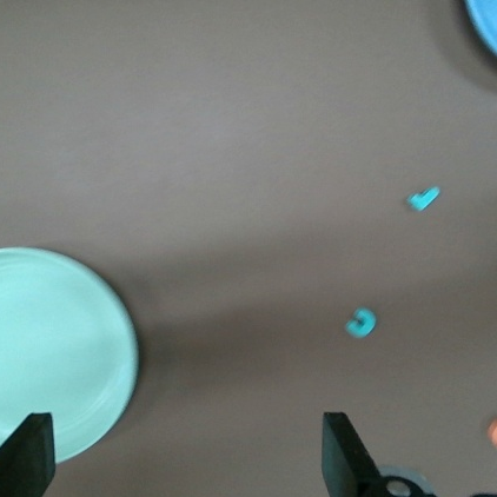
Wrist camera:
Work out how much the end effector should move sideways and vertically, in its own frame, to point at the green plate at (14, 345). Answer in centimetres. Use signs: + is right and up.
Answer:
-17.3, -4.5
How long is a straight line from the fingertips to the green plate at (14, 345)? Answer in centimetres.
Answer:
30.0
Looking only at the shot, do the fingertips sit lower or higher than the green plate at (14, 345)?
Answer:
lower
